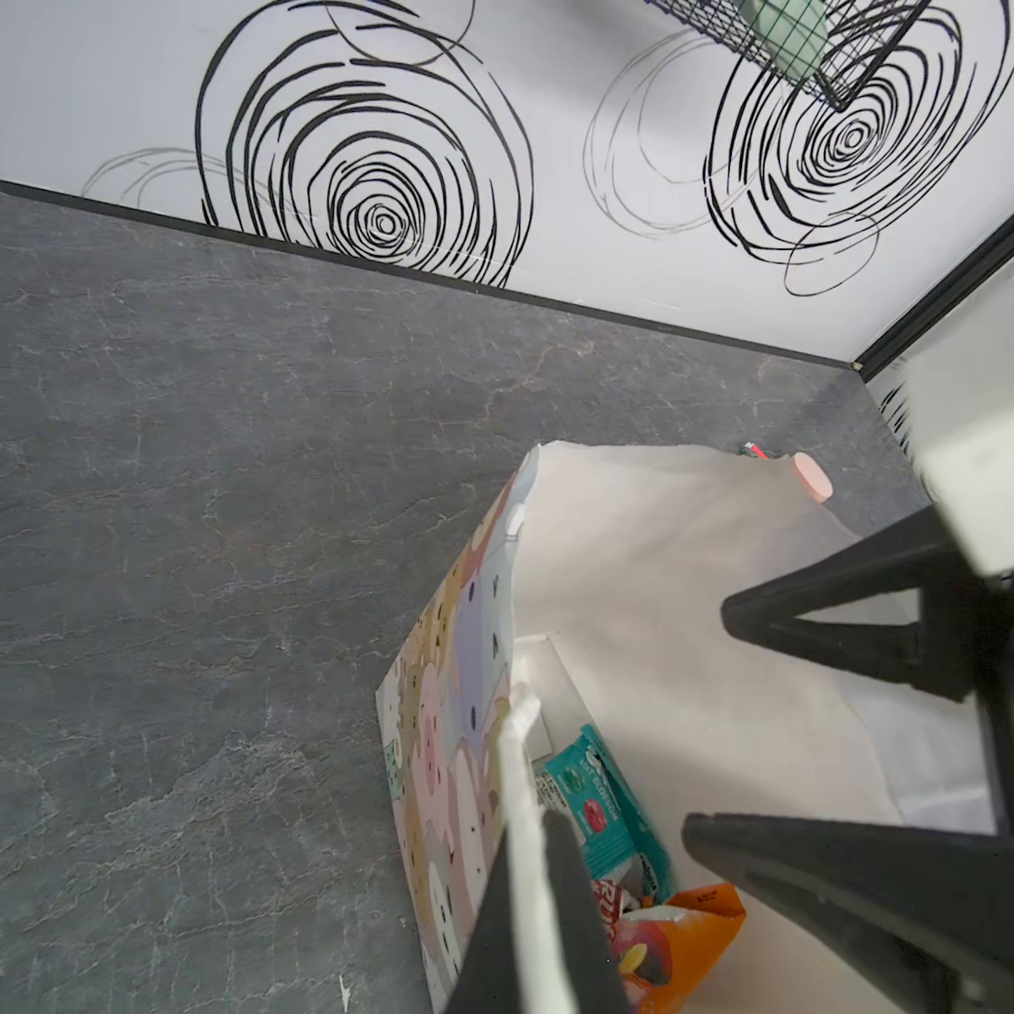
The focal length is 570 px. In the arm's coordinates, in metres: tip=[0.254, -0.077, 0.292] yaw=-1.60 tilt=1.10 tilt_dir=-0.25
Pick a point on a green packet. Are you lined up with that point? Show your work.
Green packet: at (581, 787)
Going straight down, the gripper lands at: (337, 894)
Error right in the picture ≈ 0.132 m
Error up in the picture ≈ 0.053 m
Picture right, in the arm's axes = (cos(yaw), sin(yaw)) = (cos(-1.60), sin(-1.60)) = (-0.029, -1.000)
Picture up, in the arm's axes = (-sin(yaw), cos(yaw)) = (1.000, -0.029)
Move = error right * picture right + error up * picture up = 0.132 * (-0.029, -1.000) + 0.053 * (1.000, -0.029) = (0.049, -0.134) m
New position = tip + move = (0.254, -0.077) + (0.049, -0.134) = (0.303, -0.211) m
Length of the move = sqrt(0.049^2 + (-0.134)^2) = 0.143 m
Lined up (within 0.02 m)? 0.143 >= 0.02, so no
